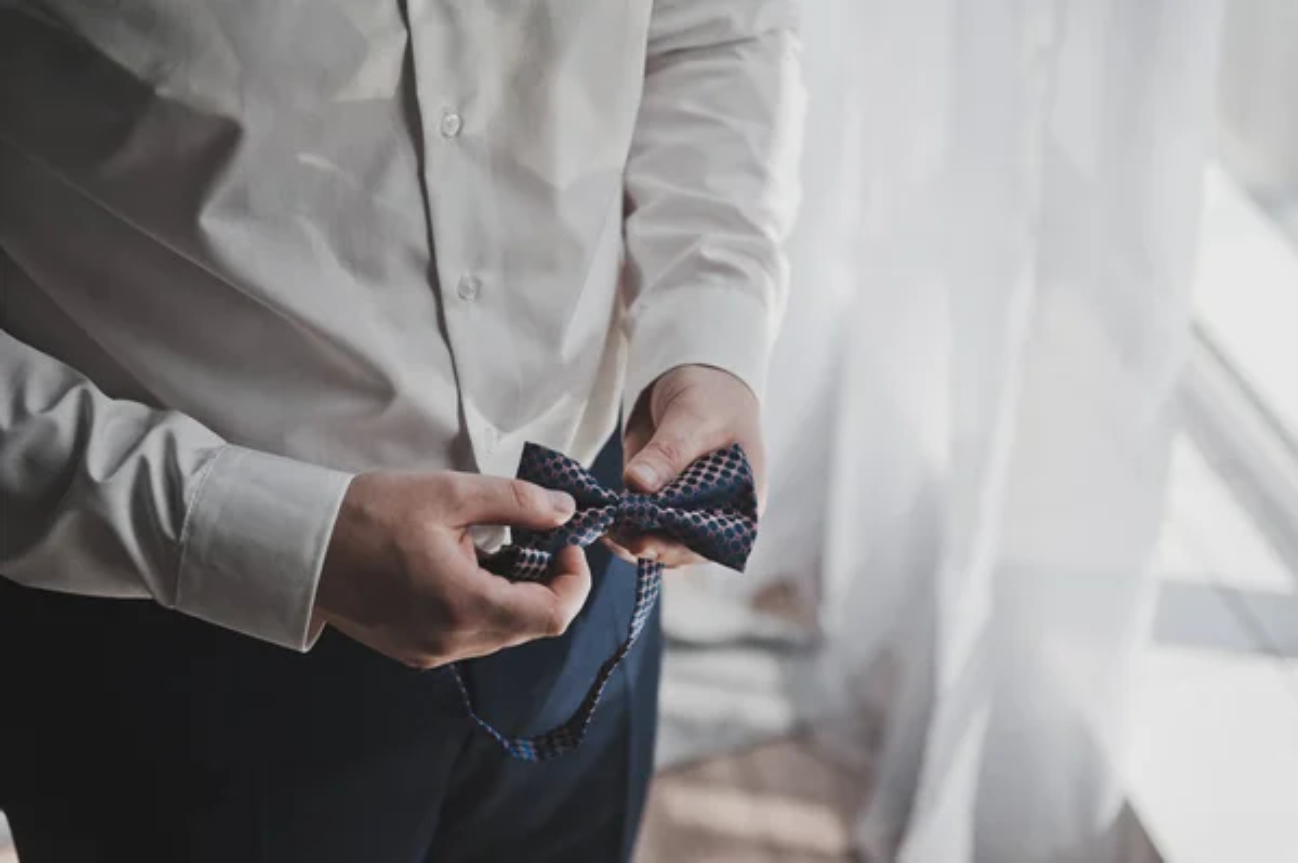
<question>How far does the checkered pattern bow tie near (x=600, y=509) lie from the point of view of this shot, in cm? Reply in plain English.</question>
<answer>Its depth is about 102.8 cm.</answer>
